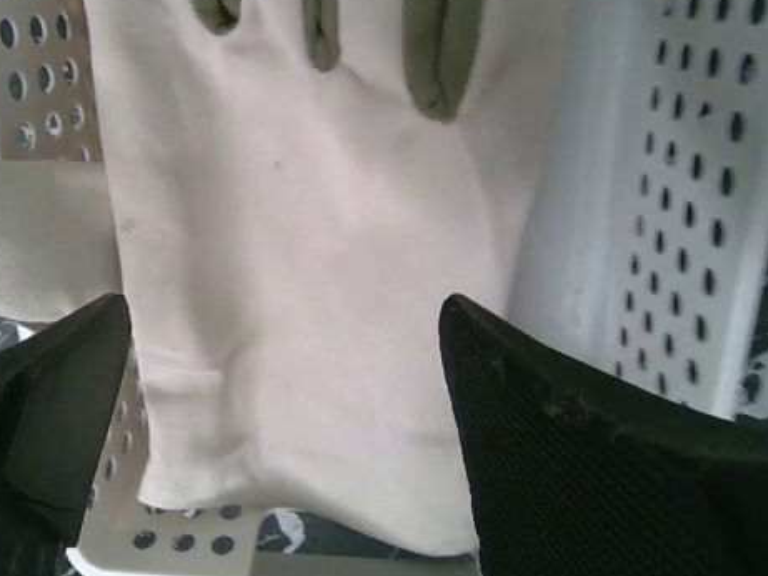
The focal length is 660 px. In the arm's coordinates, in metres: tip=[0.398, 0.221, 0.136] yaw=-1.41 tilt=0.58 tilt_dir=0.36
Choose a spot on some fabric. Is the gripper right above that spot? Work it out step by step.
Fabric: pixel (300, 218)
Going straight down, the gripper lands at: (313, 224)
Gap right in the image ≈ -0.005 m
Gap up in the image ≈ 0.002 m
Image right, in the arm's axes = (cos(yaw), sin(yaw)) = (cos(-1.41), sin(-1.41)) = (0.160, -0.987)
Image up, in the arm's axes = (-sin(yaw), cos(yaw)) = (0.987, 0.160)
Move = gap right × image right + gap up × image up = -0.005 × (0.160, -0.987) + 0.002 × (0.987, 0.160) = (0.001, 0.005) m
Target = tip + move = (0.398, 0.221) + (0.001, 0.005) = (0.399, 0.226) m
Distance to move = √(0.001² + 0.005²) = 0.005 m
Lined up (within 0.02 m)? 0.005 < 0.02, so yes
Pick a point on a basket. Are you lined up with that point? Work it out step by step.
Basket: pixel (692, 30)
Going straight down, the gripper lands at: (313, 224)
Gap right in the image ≈ 0.108 m
Gap up in the image ≈ 0.061 m
Image right, in the arm's axes = (cos(yaw), sin(yaw)) = (cos(-1.41), sin(-1.41)) = (0.160, -0.987)
Image up, in the arm's axes = (-sin(yaw), cos(yaw)) = (0.987, 0.160)
Move = gap right × image right + gap up × image up = 0.108 × (0.160, -0.987) + 0.061 × (0.987, 0.160) = (0.077, -0.097) m
Target = tip + move = (0.398, 0.221) + (0.077, -0.097) = (0.475, 0.124) m
Distance to move = √(0.077² + (-0.097)²) = 0.124 m
Lined up (within 0.02 m)? 0.124 ≥ 0.02, so no
